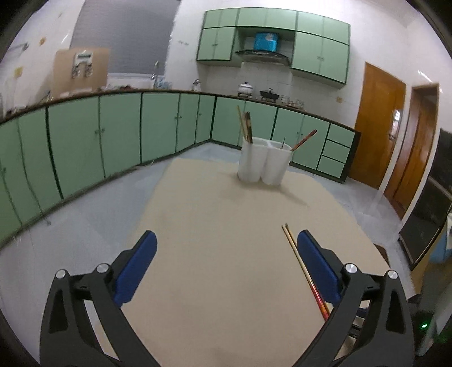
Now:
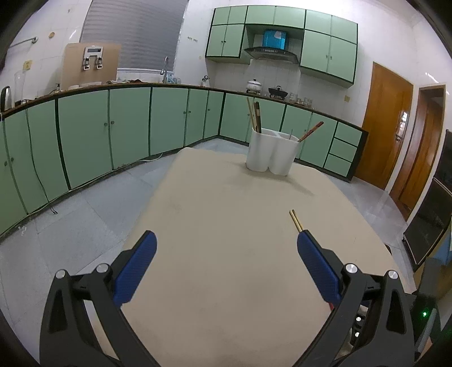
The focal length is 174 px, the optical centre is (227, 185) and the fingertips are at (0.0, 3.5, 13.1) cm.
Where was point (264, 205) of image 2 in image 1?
[257, 219]
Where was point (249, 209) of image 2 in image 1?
[242, 224]
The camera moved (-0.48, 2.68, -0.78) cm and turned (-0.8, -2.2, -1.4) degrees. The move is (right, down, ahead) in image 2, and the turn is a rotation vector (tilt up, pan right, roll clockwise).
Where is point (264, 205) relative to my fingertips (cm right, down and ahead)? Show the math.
Same point in image 1: (257, 219)
Lens distortion: small
Corrected for the turn = (257, 219) rotated by (0.8, 2.2, 1.4) degrees = (263, 218)
Disparity in y = 218 - 205 = 13 px
Pixels from centre = 218 - 185 = 33 px
Depth = (focal length * move down - pixels from centre * move ahead) / disparity = (174 * 2.68 - 33 * (-0.78)) / 13 = (466.32 - (-25.74)) / 13 = 492.06 / 13 = 37.9 cm
Right of the camera ≈ 8.2 cm
Down from the camera ≈ 4.6 cm
From the fingertips = (right, down, depth) - fingertips = (8.2, 4.6, 37.9) - (0.0, 3.5, 13.1) = (8.2, 1.1, 24.8) cm
Between the fingers? no
